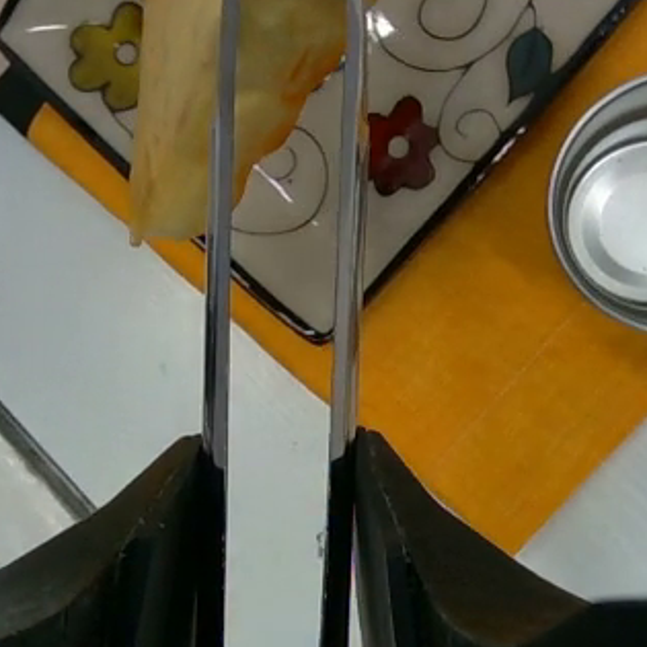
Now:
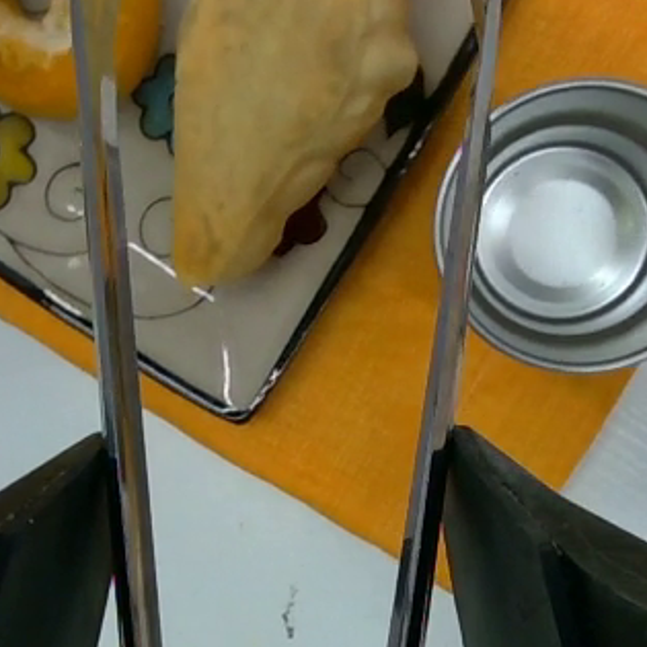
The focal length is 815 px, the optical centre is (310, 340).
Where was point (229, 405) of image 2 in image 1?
[310, 327]
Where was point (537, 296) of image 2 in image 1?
[618, 275]
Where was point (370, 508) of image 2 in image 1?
[423, 444]
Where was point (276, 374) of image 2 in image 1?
[359, 305]
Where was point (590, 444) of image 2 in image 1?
[640, 423]
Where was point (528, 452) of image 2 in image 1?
[581, 420]
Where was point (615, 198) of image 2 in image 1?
out of view
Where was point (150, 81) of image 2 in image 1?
hidden
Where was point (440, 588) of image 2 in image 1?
hidden
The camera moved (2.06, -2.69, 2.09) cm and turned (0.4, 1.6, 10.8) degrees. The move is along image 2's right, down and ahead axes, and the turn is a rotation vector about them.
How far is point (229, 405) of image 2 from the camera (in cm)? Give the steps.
Same point in image 1: (310, 327)
Lens distortion: small
With the camera's turn undone = (310, 327) rotated by (-0.4, -1.6, -10.8) degrees = (285, 335)
Parallax in y = 335 - 405 = -70 px
Pixels from centre = 335 - 340 = -5 px
Depth = (focal length * move down - pixels from centre * move ahead) / parallax = (815 * (-2.69) - (-5) * 2.09) / (-70) = (-2192.35 - (-10.45)) / (-70) = -2181.9 / (-70) = 31.2 cm
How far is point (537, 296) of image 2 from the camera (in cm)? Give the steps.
Same point in image 1: (618, 275)
Lens distortion: small
With the camera's turn undone = (618, 275) rotated by (-0.4, -1.6, -10.8) degrees = (575, 227)
Parallax in y = 227 - 296 = -69 px
Pixels from centre = 227 - 340 = -113 px
Depth = (focal length * move down - pixels from centre * move ahead) / parallax = (815 * (-2.69) - (-113) * 2.09) / (-69) = (-2192.35 - (-236.17)) / (-69) = -1956.18 / (-69) = 28.4 cm
